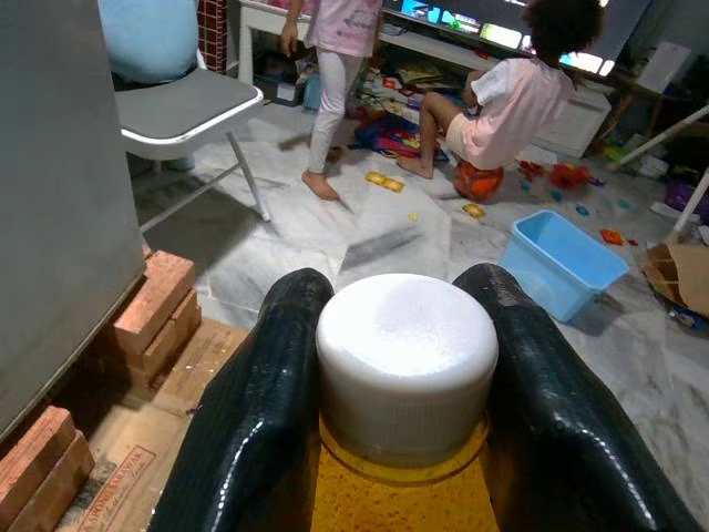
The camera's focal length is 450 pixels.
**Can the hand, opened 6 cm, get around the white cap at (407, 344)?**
Yes.

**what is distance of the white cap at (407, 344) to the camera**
About 6.5 cm.

